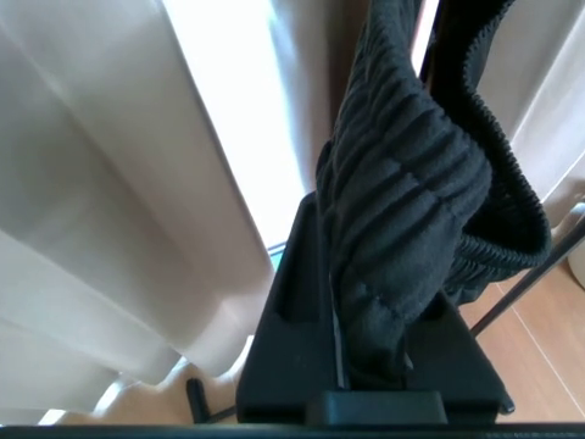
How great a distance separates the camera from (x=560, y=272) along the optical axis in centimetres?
115.5

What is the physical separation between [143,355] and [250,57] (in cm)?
80.7

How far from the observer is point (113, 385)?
114.5 cm

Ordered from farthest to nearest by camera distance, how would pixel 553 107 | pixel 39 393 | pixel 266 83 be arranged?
1. pixel 39 393
2. pixel 553 107
3. pixel 266 83

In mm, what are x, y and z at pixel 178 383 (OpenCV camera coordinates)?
(-327, 474, 1162)

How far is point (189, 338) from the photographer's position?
92.2 centimetres

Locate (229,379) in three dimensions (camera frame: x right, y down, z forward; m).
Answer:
(-0.179, 0.462, 1.153)

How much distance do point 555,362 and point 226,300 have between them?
2.938ft

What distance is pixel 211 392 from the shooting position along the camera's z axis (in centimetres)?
113.8

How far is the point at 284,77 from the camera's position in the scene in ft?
1.596

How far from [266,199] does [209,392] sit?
2.368 ft

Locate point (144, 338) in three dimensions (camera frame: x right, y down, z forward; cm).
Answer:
(-33.5, 27.1, 92.2)

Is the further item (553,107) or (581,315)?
(581,315)

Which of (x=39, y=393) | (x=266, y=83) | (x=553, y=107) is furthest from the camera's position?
(x=39, y=393)

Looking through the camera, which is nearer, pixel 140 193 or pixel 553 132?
pixel 140 193

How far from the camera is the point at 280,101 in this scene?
51.5 centimetres

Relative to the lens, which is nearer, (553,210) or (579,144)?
(579,144)

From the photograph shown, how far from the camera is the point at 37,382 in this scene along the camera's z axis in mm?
937

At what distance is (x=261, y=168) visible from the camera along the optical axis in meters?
0.615

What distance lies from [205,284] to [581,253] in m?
1.030

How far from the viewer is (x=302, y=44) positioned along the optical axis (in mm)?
457

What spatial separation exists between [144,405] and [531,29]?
4.086ft

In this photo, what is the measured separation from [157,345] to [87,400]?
33.8cm
